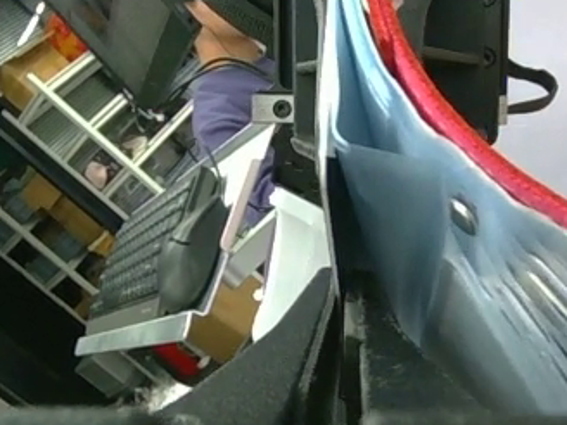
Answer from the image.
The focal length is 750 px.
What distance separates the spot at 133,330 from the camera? roughly 27.5 inches
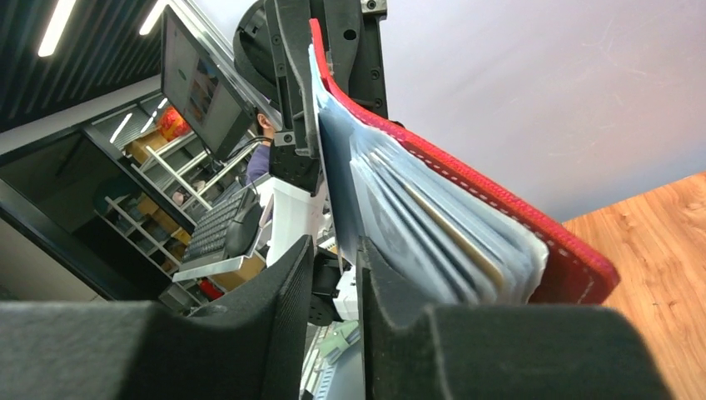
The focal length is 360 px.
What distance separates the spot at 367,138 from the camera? roughly 4.9 inches
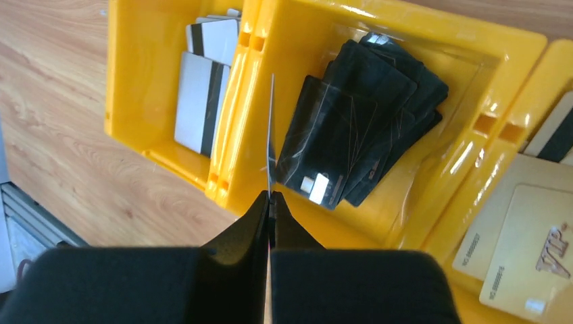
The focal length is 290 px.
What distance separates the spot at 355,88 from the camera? roughly 7.5 inches
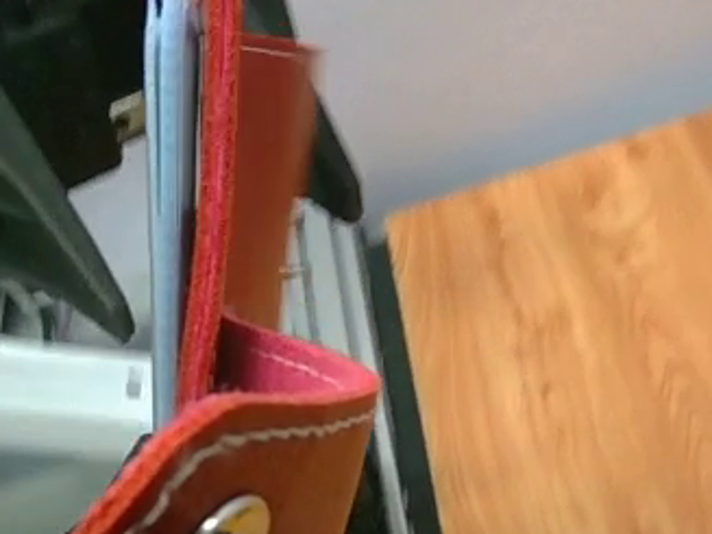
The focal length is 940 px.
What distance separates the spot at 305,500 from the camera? roughly 3.4 inches
